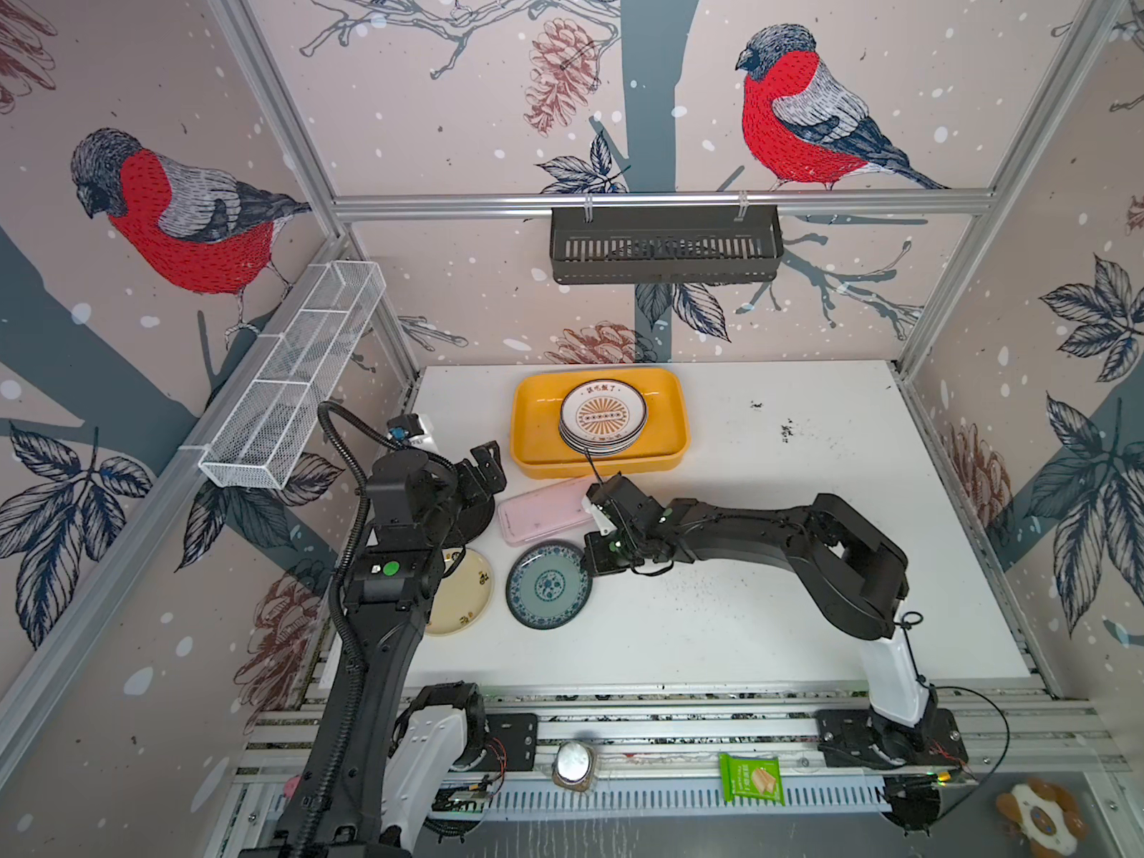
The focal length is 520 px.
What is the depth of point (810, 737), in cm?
75.7
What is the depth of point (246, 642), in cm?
76.0
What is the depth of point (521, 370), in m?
1.238
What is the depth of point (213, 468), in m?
0.638
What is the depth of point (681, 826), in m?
0.688
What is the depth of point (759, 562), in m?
0.590
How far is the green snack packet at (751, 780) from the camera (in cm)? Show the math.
Opposite edges: (719, 777), (783, 782)
True size ≈ 8.6 cm
Size in the image = √((783 − 719)² + (782 − 777)²) = 64 px
Distance from the camera = focal length × true size / size in the image = 520 × 8.6 / 64 = 69.9 cm
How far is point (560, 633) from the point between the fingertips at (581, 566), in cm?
11.2
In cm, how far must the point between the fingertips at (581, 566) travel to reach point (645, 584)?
11.4
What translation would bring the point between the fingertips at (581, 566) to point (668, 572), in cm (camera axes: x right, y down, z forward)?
14.2, -2.4, -11.2
